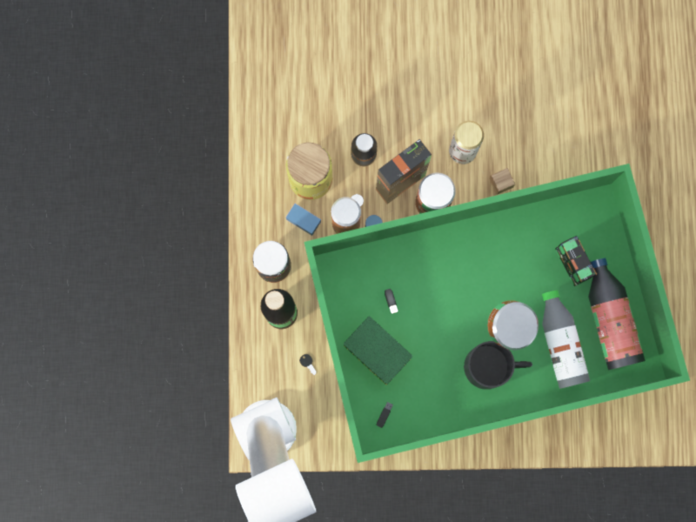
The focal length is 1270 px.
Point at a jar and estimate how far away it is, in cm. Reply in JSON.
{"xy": [271, 261], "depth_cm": 226.9}
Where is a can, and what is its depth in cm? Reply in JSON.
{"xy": [345, 215], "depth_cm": 225.7}
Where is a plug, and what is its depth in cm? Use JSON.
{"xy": [391, 300], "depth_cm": 235.9}
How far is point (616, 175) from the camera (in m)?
2.308
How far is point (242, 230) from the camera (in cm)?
238.9
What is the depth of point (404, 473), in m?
3.163
